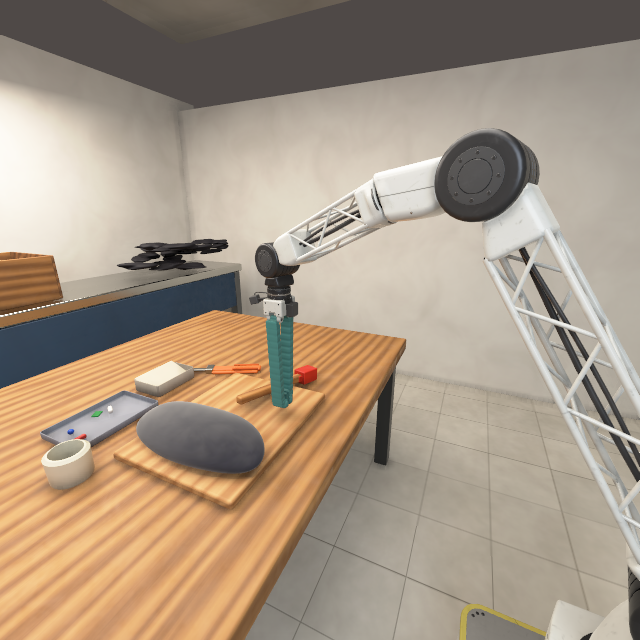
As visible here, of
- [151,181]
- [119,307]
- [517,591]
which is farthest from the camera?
[151,181]

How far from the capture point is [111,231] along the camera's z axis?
105.45 inches

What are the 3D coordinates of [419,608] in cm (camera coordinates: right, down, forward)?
(35.0, 101.6, 118.4)

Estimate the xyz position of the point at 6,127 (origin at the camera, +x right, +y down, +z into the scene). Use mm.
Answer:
(-1883, -1156, 2020)

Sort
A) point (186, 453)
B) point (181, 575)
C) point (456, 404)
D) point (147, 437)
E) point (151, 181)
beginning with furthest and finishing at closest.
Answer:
point (151, 181) → point (456, 404) → point (147, 437) → point (186, 453) → point (181, 575)

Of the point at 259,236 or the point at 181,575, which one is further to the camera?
the point at 259,236

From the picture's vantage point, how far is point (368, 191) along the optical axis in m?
0.618

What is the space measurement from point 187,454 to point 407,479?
1.331m

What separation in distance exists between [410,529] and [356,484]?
33.1 centimetres

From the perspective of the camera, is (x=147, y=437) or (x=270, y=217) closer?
(x=147, y=437)

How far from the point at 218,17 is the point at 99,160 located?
1.489 m

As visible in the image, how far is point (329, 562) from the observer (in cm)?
133.9

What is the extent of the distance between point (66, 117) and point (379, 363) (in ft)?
8.773

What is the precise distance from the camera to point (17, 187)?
2.104 metres

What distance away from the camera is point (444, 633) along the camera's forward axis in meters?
1.114

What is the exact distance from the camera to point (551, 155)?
2062 mm

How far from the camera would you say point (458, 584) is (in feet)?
4.136

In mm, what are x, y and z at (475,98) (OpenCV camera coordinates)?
(990, -1410, 2140)

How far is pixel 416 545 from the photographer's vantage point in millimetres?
1408

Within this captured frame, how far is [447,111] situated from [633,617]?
8.324 ft

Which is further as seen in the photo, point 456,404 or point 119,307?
point 456,404

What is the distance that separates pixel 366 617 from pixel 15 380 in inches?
69.24

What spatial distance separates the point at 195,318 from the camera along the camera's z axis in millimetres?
2009
